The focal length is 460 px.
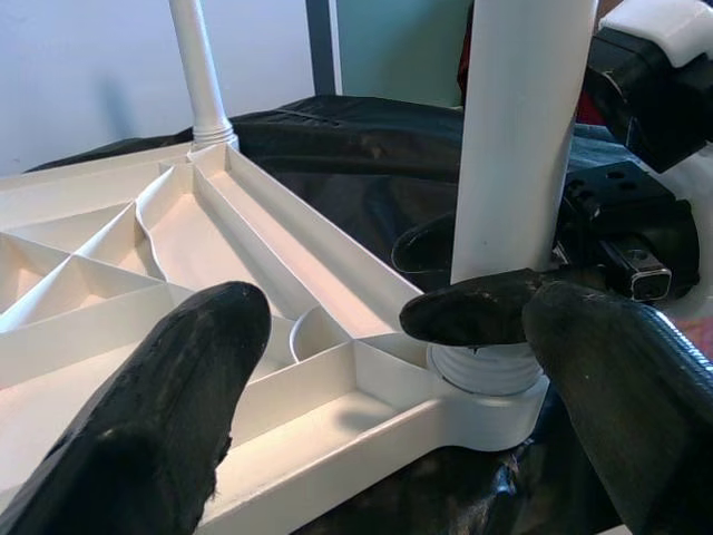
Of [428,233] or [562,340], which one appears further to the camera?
[428,233]

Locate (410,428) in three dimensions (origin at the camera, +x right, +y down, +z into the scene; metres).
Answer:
(0.020, 0.068, 0.190)

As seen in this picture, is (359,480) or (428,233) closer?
(359,480)

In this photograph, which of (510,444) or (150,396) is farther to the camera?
(510,444)

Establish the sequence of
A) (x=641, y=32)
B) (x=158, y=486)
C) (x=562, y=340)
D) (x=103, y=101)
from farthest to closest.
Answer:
1. (x=103, y=101)
2. (x=641, y=32)
3. (x=562, y=340)
4. (x=158, y=486)

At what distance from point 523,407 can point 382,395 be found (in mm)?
62

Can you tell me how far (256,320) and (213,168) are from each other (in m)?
0.420

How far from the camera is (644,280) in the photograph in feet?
0.490

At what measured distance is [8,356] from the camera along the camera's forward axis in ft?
0.738

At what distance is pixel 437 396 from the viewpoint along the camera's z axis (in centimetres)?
19.7

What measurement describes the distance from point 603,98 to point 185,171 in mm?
393

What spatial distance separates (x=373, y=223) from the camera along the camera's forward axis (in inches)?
14.15

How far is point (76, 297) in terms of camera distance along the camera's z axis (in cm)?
27.2

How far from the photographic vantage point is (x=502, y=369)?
0.184 m

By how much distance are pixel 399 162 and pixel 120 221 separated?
0.277m

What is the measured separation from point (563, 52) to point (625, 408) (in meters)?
0.106

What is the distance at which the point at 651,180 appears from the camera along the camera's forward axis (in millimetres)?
170

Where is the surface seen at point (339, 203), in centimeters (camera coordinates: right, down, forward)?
(-2.1, -5.3, 40.1)

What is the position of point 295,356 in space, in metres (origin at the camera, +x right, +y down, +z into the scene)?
(-0.032, 0.043, 0.216)

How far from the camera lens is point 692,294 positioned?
165mm

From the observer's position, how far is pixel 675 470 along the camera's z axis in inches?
2.40

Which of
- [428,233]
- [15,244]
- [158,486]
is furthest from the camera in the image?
[15,244]

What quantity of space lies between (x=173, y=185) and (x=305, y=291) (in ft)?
0.823
